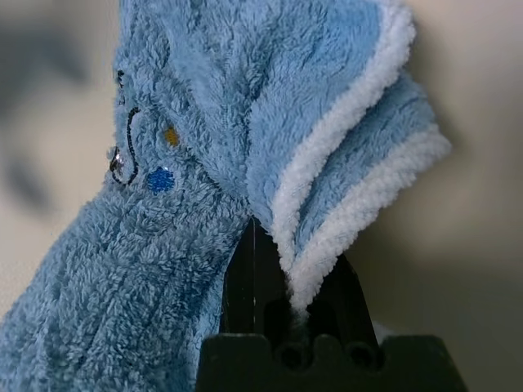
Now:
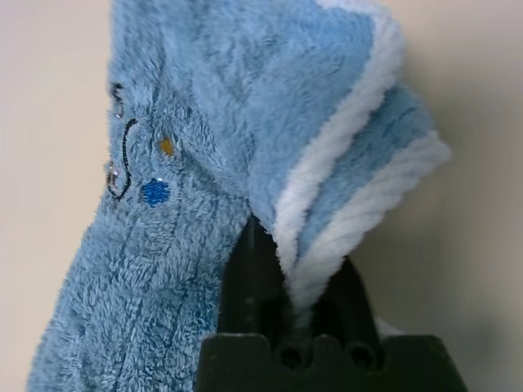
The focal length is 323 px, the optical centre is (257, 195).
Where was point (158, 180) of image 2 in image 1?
moved
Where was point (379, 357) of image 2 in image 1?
on the gripper
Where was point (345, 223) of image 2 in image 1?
moved
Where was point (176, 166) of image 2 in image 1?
moved
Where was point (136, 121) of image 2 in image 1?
moved
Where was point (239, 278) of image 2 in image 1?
on the gripper
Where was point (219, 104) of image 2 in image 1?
moved
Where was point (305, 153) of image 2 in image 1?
moved
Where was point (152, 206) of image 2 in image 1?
moved
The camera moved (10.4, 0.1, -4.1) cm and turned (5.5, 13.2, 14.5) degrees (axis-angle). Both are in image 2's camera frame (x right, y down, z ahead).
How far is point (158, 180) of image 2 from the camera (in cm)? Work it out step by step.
Same point in image 1: it moved, so can't triangulate
Depth by eye ~ 12.4 cm
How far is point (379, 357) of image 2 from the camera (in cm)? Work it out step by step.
Same point in image 1: it moves with the camera, so can't triangulate
Depth by eye ~ 6.4 cm
